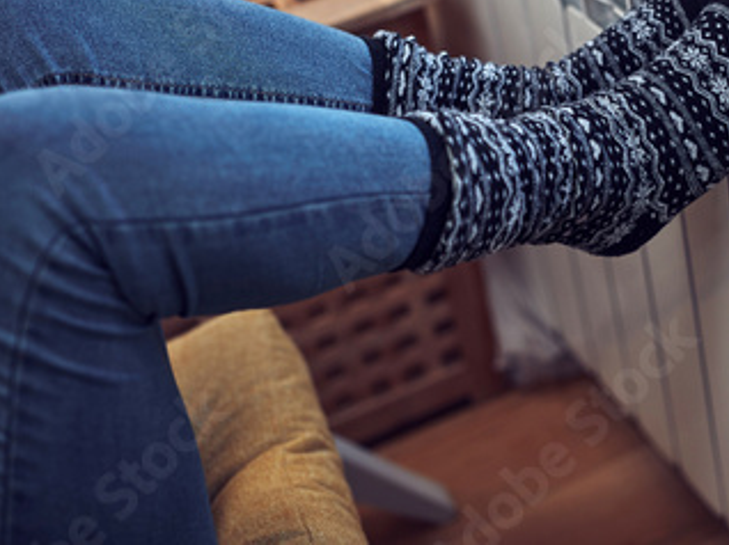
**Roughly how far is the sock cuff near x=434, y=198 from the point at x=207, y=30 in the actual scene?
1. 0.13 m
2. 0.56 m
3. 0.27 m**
3. 0.27 m

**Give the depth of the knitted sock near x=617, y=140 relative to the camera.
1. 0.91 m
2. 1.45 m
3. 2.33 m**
2. 1.45 m

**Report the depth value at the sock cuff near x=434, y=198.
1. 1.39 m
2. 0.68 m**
1. 1.39 m

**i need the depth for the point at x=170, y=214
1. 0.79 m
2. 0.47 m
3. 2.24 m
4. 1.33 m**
4. 1.33 m

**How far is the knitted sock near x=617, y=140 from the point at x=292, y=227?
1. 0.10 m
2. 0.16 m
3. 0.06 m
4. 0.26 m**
4. 0.26 m

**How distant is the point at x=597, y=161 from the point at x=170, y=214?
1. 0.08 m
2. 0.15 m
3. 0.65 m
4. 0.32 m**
4. 0.32 m

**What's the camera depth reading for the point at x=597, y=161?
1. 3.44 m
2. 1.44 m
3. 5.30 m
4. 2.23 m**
2. 1.44 m

